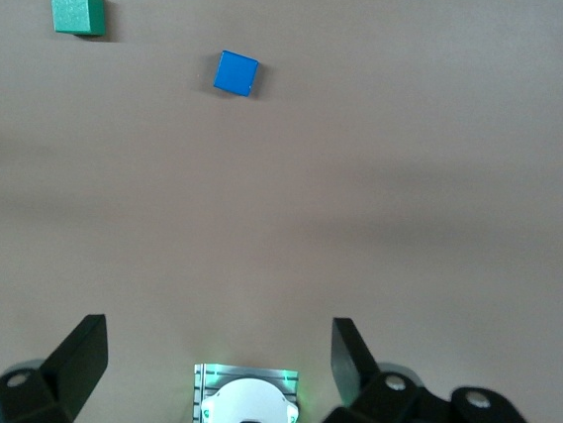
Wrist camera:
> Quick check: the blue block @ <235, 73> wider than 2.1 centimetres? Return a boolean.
True
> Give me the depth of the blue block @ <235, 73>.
It's about 509 millimetres away.
